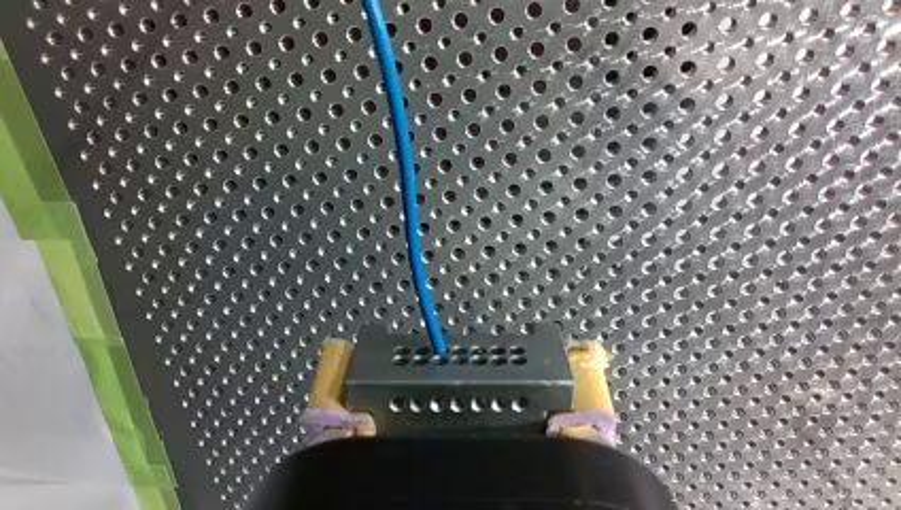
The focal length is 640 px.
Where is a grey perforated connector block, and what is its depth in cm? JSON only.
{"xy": [489, 387], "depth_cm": 10.9}
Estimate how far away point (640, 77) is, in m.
0.354
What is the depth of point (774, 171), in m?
0.369
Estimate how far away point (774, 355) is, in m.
0.426
